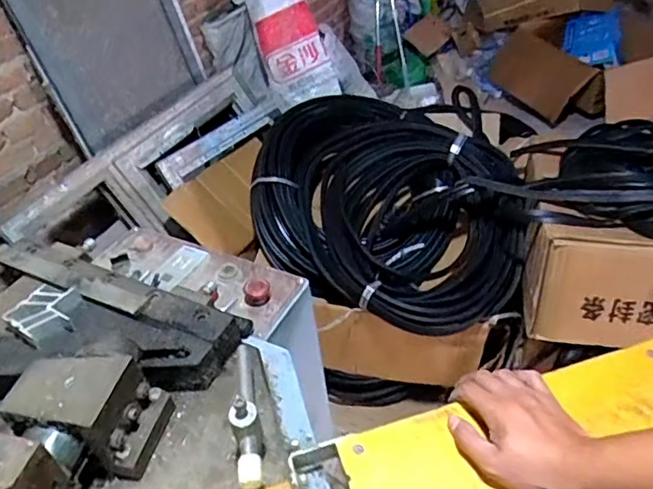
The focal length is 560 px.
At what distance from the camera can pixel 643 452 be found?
1.484 feet

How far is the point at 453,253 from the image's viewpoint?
1.521 metres

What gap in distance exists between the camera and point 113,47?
169.0cm

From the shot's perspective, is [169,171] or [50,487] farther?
[169,171]

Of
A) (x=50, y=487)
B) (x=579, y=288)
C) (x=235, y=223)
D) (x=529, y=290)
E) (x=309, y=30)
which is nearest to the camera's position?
(x=50, y=487)

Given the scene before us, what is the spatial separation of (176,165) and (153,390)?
1.176 meters

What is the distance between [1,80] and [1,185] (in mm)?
292

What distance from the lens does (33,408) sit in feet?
1.797

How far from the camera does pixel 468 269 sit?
150.6cm

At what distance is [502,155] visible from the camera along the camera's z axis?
1560 mm

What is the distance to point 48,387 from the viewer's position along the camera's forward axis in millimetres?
567

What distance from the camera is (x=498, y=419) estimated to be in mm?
553

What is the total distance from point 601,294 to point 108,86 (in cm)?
146.9

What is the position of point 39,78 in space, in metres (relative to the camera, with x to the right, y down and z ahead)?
(-0.826, -0.479, 1.597)

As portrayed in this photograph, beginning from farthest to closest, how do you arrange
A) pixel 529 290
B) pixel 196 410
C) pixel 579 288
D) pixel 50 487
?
pixel 529 290 → pixel 579 288 → pixel 196 410 → pixel 50 487

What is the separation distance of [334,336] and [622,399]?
3.342ft

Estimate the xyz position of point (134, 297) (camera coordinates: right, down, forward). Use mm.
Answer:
(-243, 66, 712)

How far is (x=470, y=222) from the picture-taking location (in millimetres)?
1545

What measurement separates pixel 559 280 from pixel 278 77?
55.56 inches

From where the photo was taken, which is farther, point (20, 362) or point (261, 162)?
point (261, 162)

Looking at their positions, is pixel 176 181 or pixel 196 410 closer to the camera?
pixel 196 410

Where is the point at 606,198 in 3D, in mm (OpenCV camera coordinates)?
(586, -96, 1185)

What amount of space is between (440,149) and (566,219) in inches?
19.53
